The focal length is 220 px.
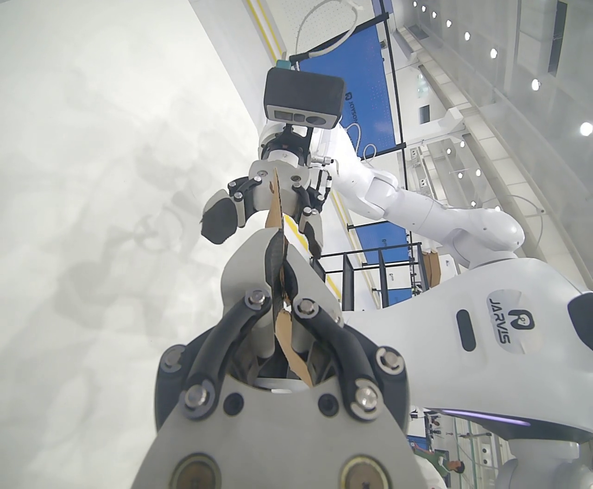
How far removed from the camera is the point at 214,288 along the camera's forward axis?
1.347ft

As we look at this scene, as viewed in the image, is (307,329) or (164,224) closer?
(307,329)

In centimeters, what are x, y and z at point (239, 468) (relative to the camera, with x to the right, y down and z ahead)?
(-1.0, 4.8, 4.5)

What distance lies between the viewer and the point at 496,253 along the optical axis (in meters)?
0.440

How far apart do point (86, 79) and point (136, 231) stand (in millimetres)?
194

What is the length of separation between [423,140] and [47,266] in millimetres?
6170

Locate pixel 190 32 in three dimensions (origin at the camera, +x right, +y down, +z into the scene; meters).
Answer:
(-0.188, -0.438, 0.419)

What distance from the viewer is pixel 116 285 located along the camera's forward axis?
0.259m

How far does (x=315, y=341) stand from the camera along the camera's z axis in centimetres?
8.0

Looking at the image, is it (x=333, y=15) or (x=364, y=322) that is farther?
(x=333, y=15)

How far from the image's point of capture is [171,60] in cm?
37.1

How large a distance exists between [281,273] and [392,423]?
77 millimetres

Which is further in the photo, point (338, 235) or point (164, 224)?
point (338, 235)

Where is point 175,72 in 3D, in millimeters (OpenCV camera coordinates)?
(-193, -314, 379)

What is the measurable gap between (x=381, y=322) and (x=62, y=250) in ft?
1.851

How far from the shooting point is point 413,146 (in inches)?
191.31

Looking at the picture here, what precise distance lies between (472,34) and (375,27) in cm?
374.1

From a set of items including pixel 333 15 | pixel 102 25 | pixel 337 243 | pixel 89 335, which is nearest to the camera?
pixel 89 335

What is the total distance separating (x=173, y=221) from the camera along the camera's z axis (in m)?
0.344

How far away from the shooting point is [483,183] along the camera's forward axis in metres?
4.310

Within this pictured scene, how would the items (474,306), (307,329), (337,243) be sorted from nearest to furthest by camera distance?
(307,329) → (474,306) → (337,243)

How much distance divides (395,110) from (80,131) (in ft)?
10.411

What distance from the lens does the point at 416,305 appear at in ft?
1.525
